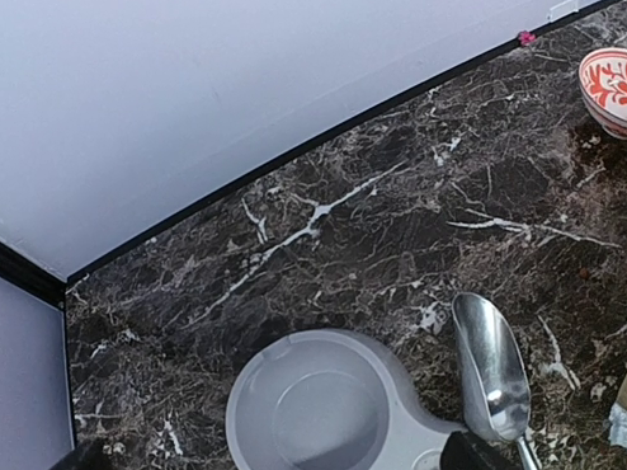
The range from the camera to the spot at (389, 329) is 37.1cm.
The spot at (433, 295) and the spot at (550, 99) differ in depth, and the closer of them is the spot at (433, 295).
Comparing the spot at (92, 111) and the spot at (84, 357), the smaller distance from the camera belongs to the spot at (92, 111).
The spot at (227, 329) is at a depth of 41.9cm.
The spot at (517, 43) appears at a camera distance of 51.1cm.
